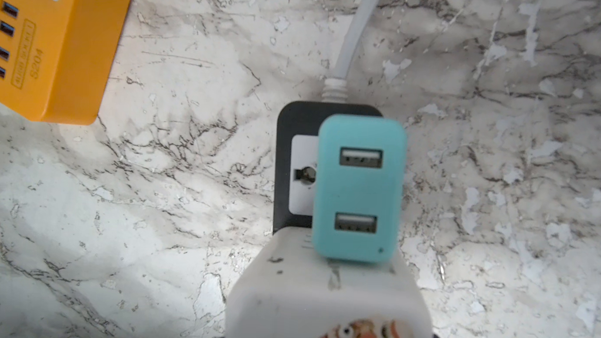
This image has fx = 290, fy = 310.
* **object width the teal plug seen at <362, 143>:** 1in
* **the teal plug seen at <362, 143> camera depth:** 3in
